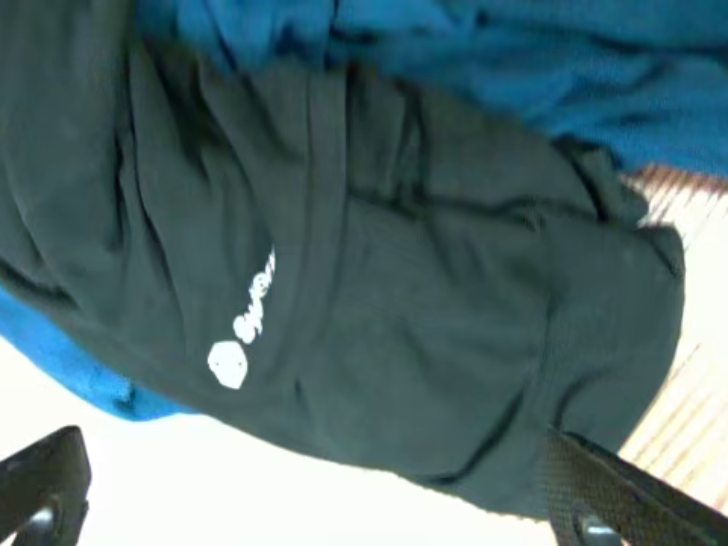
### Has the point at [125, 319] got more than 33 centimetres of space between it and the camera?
no

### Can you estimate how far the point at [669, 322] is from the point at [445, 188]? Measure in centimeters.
about 12.1 centimetres

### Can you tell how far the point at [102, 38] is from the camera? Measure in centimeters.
about 19.0 centimetres

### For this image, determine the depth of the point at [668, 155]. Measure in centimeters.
about 20.3 centimetres

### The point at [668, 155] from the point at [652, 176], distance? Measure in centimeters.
about 2.6 centimetres

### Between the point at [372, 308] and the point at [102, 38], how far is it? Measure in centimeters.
about 15.5 centimetres

